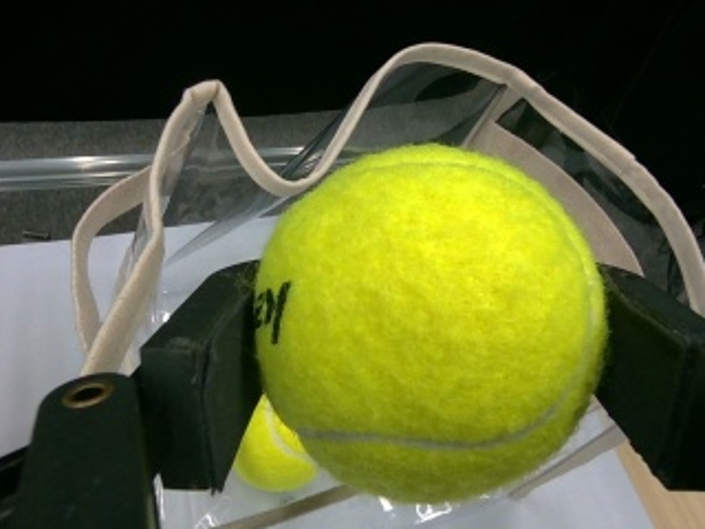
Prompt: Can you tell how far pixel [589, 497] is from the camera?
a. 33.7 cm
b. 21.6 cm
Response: a

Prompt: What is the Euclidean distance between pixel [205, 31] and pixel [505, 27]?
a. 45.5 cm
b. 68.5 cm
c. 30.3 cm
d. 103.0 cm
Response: b

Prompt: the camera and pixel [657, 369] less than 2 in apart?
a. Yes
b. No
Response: b

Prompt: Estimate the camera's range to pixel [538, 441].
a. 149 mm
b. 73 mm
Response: b

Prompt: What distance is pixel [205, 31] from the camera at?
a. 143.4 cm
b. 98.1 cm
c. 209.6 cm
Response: b

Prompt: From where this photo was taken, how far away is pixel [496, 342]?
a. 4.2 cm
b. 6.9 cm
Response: b

